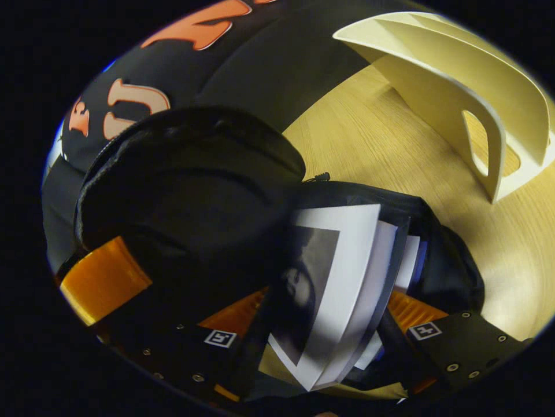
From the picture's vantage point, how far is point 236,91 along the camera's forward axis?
16.43 inches

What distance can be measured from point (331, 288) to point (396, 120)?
0.27 metres

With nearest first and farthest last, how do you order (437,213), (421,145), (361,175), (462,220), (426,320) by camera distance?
(426,320) → (462,220) → (437,213) → (421,145) → (361,175)

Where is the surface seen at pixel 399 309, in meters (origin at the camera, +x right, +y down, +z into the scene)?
(0.062, 0.062, 0.069)

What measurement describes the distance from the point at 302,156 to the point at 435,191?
295 mm

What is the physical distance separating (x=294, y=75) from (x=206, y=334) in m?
0.57

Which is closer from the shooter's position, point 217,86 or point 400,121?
point 400,121

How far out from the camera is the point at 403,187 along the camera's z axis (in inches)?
6.59

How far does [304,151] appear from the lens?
39.1 centimetres

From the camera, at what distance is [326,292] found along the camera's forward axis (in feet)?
0.28

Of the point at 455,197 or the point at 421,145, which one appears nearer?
the point at 455,197

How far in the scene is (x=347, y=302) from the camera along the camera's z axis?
0.237ft

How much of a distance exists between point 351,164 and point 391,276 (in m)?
0.22

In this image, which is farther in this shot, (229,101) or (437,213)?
(229,101)

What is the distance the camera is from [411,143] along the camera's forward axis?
6.75 inches

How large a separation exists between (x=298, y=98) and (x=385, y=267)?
21.75 inches

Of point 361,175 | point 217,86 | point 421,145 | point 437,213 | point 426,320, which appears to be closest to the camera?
point 426,320

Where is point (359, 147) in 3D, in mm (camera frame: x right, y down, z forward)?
(121, -107, 248)

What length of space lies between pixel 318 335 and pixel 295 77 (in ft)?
1.89

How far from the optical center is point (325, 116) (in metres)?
0.38

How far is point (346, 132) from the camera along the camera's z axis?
0.29m

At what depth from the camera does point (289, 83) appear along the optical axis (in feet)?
1.33

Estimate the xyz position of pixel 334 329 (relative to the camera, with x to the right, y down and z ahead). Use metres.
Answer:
(0.025, 0.070, 0.072)
